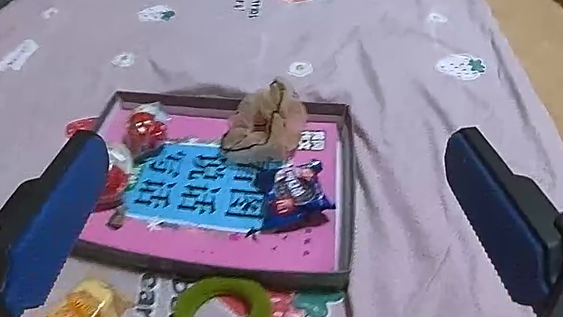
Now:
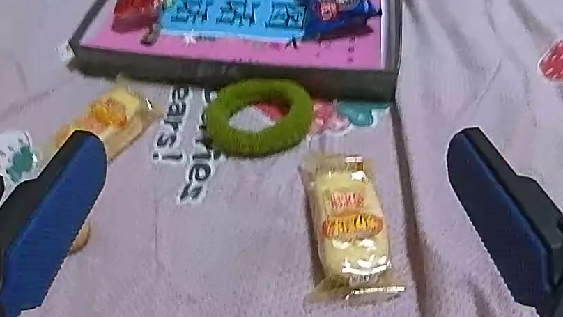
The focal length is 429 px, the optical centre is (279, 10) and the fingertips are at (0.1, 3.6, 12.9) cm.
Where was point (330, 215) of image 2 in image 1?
out of view
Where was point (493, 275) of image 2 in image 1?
out of view
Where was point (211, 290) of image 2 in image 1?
out of view
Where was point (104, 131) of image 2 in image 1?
out of view
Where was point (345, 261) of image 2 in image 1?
out of view
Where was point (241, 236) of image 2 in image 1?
out of view
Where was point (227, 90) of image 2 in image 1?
[193, 285]
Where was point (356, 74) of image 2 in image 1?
[311, 275]
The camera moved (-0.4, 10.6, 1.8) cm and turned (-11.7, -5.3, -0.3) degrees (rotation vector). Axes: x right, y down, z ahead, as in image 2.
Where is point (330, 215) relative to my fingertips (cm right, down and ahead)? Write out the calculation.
Same point in image 1: out of view, so can't triangulate
Depth: about 23.0 cm
Right of the camera: about 3.0 cm
Down from the camera: about 12.0 cm
From the fingertips = (right, down, depth) - fingertips = (3.0, 12.0, 23.0) - (0.1, 3.6, 12.9) = (2.9, 8.4, 10.1) cm
Between the fingers? no
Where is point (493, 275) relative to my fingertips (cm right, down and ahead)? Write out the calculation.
Same point in image 1: out of view, so can't triangulate
Depth: about 19.7 cm
Right of the camera: about 12.8 cm
Down from the camera: about 15.9 cm
From the fingertips = (right, down, depth) - fingertips = (12.8, 15.9, 19.7) - (0.1, 3.6, 12.9) = (12.7, 12.3, 6.8) cm
Between the fingers? no
